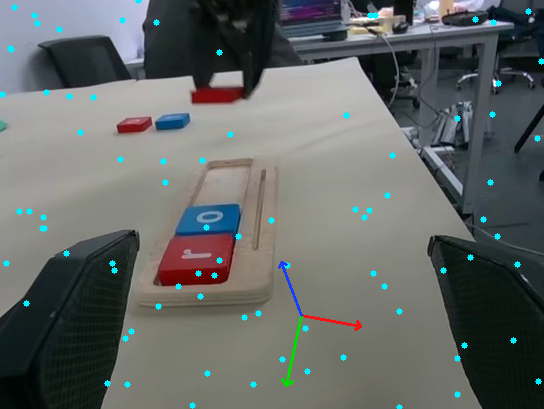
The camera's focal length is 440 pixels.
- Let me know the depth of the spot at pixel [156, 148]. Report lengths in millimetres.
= 385
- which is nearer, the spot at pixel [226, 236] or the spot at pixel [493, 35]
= spot at pixel [226, 236]
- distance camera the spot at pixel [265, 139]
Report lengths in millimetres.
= 379
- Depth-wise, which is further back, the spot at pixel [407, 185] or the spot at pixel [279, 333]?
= spot at pixel [407, 185]
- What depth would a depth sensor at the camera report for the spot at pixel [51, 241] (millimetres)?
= 240
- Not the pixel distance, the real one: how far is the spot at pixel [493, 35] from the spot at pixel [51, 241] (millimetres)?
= 1508
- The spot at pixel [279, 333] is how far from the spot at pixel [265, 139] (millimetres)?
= 242
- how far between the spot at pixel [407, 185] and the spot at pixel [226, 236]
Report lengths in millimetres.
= 128
